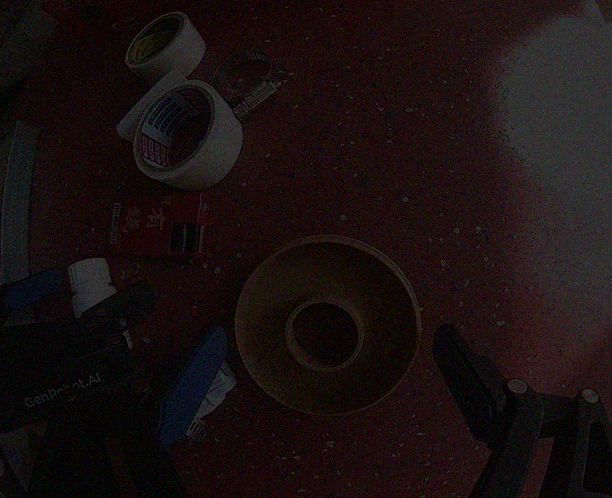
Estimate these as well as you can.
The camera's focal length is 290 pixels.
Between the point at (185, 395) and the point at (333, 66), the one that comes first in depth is the point at (185, 395).
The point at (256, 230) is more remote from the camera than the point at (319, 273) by 0.03 m.
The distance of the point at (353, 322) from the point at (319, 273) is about 0.04 m.
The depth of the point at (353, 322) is 0.17 m.
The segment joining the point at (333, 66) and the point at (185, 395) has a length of 0.23 m.
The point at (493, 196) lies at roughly 0.17 m from the camera.
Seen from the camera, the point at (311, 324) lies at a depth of 0.18 m.
